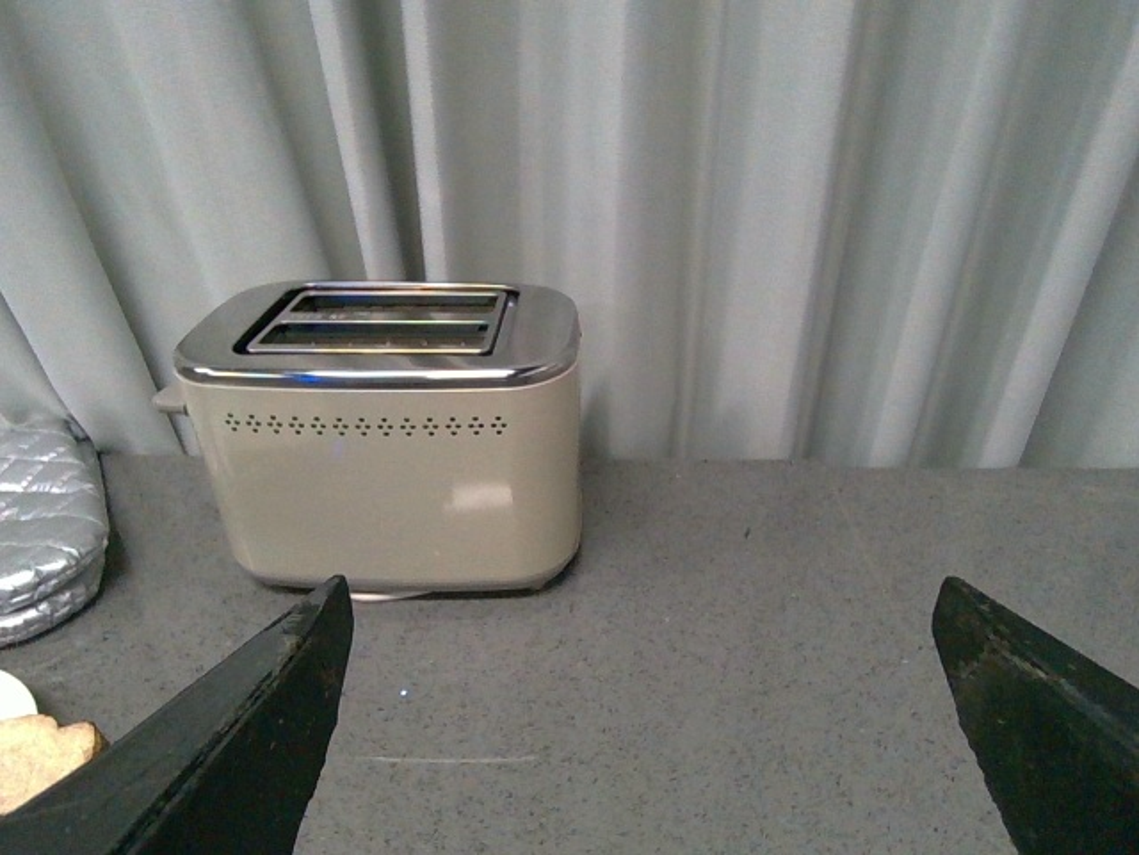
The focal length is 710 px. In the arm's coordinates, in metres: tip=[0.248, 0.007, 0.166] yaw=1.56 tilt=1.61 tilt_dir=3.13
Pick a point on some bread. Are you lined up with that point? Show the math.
Bread: at (34, 756)
Where the gripper would land, going straight down: below the picture
Error right in the picture ≈ -0.300 m
Error up in the picture ≈ 0.168 m
Picture right, in the arm's axes = (cos(yaw), sin(yaw)) = (cos(1.56), sin(1.56)) = (0.011, 1.000)
Picture up, in the arm's axes = (-sin(yaw), cos(yaw)) = (-1.000, 0.011)
Move = error right × picture right + error up × picture up = -0.300 × (0.011, 1.000) + 0.168 × (-1.000, 0.011) = (-0.171, -0.298) m
New position = tip + move = (0.248, 0.007) + (-0.171, -0.298) = (0.077, -0.291) m
Distance to move = √((-0.171)² + (-0.298)²) = 0.344 m
Lined up (within 0.02 m)? 0.344 ≥ 0.02, so no
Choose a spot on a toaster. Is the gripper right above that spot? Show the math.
Toaster: at (383, 437)
Where the gripper would land, going straight down: below the picture
Error right in the picture ≈ -0.125 m
Error up in the picture ≈ 0.292 m
Picture right, in the arm's axes = (cos(yaw), sin(yaw)) = (cos(1.56), sin(1.56)) = (0.011, 1.000)
Picture up, in the arm's axes = (-sin(yaw), cos(yaw)) = (-1.000, 0.011)
Move = error right × picture right + error up × picture up = -0.125 × (0.011, 1.000) + 0.292 × (-1.000, 0.011) = (-0.293, -0.122) m
New position = tip + move = (0.248, 0.007) + (-0.293, -0.122) = (-0.045, -0.115) m
Distance to move = √((-0.293)² + (-0.122)²) = 0.317 m
Lined up (within 0.02 m)? 0.317 ≥ 0.02, so no
